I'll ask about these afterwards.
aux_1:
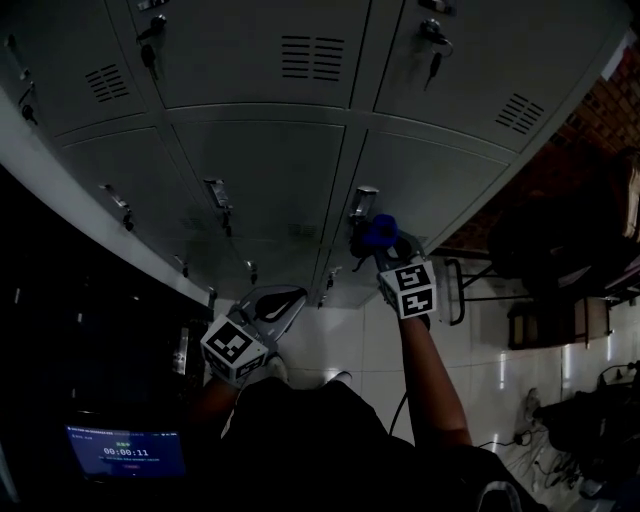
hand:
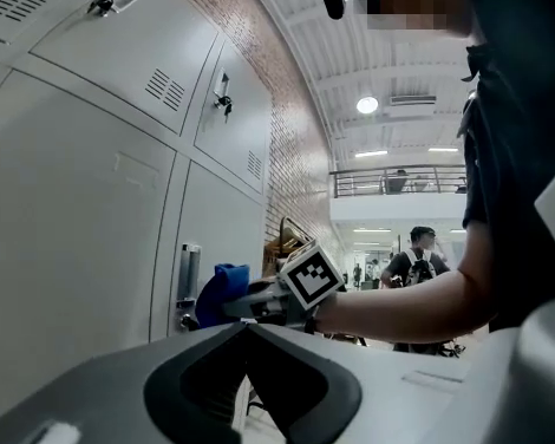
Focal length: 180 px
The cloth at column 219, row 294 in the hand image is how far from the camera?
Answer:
24.3 centimetres
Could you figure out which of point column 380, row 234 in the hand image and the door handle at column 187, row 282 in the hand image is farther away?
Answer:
point column 380, row 234 in the hand image
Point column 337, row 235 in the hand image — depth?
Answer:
492.3 centimetres
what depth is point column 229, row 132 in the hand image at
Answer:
39.7 centimetres
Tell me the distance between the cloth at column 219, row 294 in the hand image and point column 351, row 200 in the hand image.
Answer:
500.2 centimetres
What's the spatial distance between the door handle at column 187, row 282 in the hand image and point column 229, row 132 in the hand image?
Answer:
34.8 centimetres
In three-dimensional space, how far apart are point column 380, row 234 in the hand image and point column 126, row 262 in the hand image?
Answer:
536.5 centimetres
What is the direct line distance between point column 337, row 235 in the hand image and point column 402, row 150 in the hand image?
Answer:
325.5 centimetres
